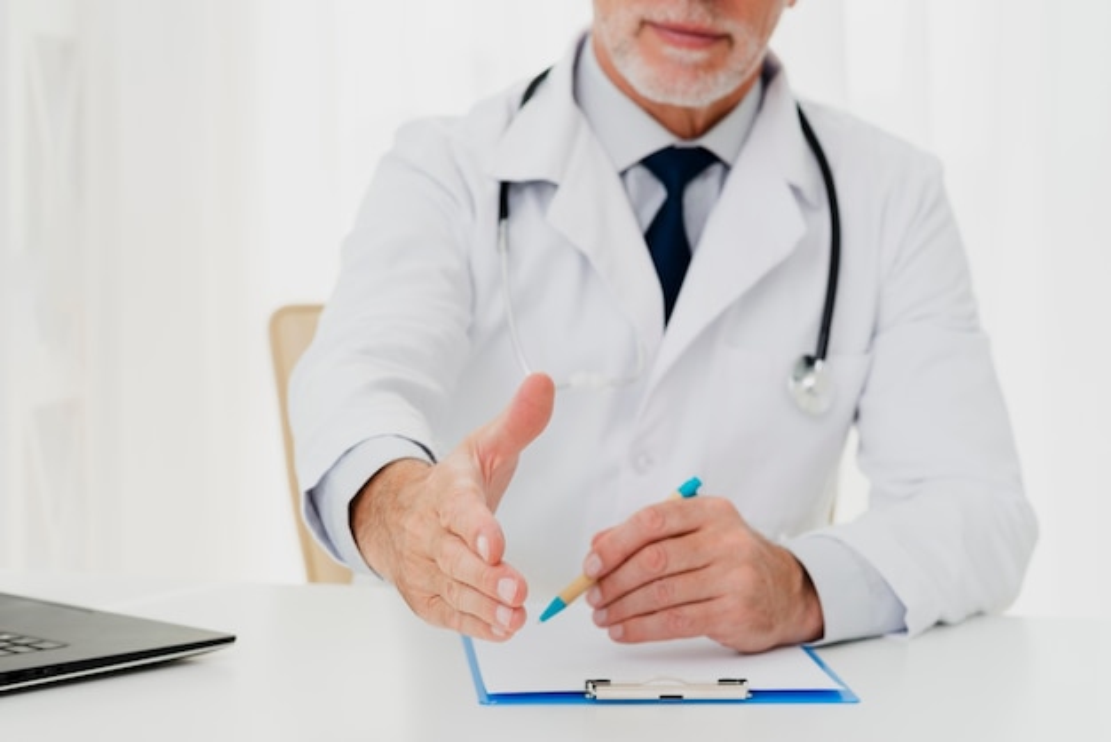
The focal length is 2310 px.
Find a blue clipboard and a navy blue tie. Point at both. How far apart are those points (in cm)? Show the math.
Blue clipboard: at (668, 698), depth ≈ 138.8 cm
Navy blue tie: at (673, 217), depth ≈ 194.1 cm
Gap in the image plane ≈ 32.7 cm
Depth gap = 194.1 − 138.8 = 55.3 cm
Straight-line distance = √(gap in the image plane² + depth gap²) = √(32.7² + 55.3²) = 64.2 cm
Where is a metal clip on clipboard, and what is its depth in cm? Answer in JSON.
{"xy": [668, 691], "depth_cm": 138.5}
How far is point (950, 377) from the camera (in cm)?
187.3
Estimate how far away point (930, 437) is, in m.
1.842
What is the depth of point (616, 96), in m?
1.990
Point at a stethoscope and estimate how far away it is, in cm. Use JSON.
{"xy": [799, 375], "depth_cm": 191.2}
